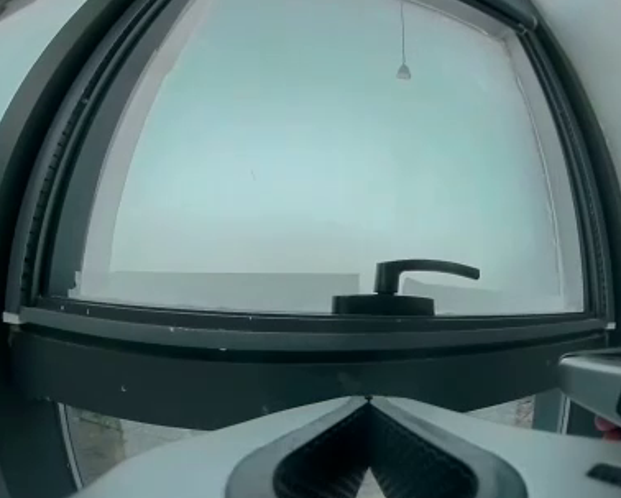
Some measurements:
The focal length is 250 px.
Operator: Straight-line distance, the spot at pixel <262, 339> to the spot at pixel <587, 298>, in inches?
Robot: Straight line: 19.9 inches.
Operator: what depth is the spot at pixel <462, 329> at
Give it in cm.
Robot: I'd estimate 21.1 centimetres.
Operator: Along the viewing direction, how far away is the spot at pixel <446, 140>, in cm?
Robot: I'd say 35.4 centimetres.
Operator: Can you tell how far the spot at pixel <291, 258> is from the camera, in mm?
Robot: The depth is 290 millimetres.
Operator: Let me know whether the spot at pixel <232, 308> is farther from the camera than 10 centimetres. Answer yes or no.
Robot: yes
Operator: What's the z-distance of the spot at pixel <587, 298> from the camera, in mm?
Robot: 253 millimetres from the camera.
